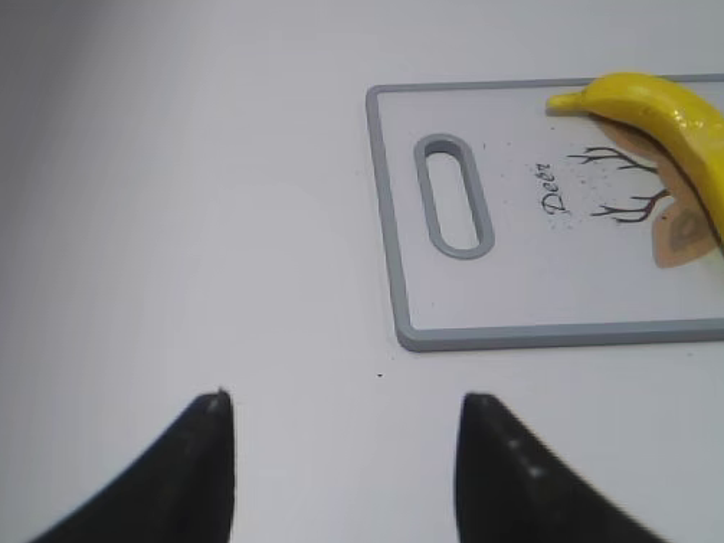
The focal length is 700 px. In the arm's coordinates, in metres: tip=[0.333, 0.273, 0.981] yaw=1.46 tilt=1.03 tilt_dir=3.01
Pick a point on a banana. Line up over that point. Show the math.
Banana: at (707, 146)
Where the gripper would land: below the picture
Offset right in the picture ≈ 0.237 m
Offset up in the picture ≈ 0.287 m
Picture right, in the arm's axes = (cos(yaw), sin(yaw)) = (cos(1.46), sin(1.46)) = (0.111, 0.994)
Picture up, in the arm's axes = (-sin(yaw), cos(yaw)) = (-0.994, 0.111)
Move = offset right × picture right + offset up × picture up = 0.237 × (0.111, 0.994) + 0.287 × (-0.994, 0.111) = (-0.259, 0.267) m
Goal = tip + move = (0.333, 0.273) + (-0.259, 0.267) = (0.074, 0.540) m
Distance to move = √((-0.259)² + 0.267²) = 0.372 m
Lined up before moving (within 0.02 m)? 0.372 ≥ 0.02, so no
